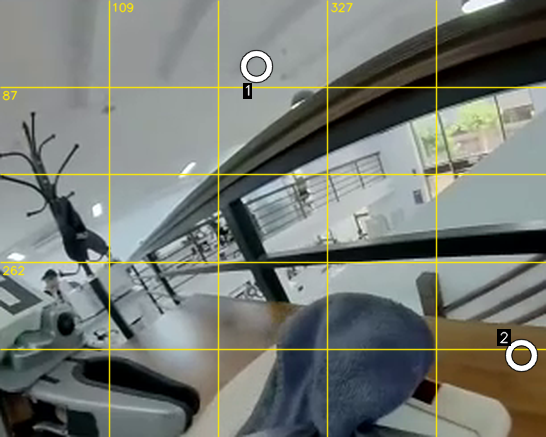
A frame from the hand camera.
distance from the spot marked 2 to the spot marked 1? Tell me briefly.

Straight line: 6.19 m.

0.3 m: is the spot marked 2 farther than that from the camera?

no

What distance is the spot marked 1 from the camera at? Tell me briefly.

Approximately 5.44 m.

